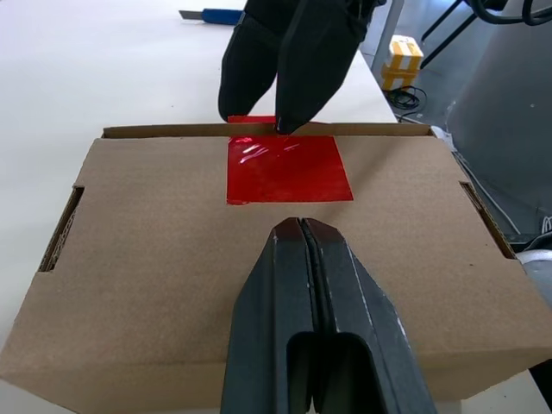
Comparing the surface at (x=176, y=255) and the surface at (x=362, y=65), the more distant object is the surface at (x=362, y=65).
The distance from the camera to the surface at (x=525, y=348) comes out to nine centimetres.
The surface at (x=118, y=244) sits ten centimetres from the camera.
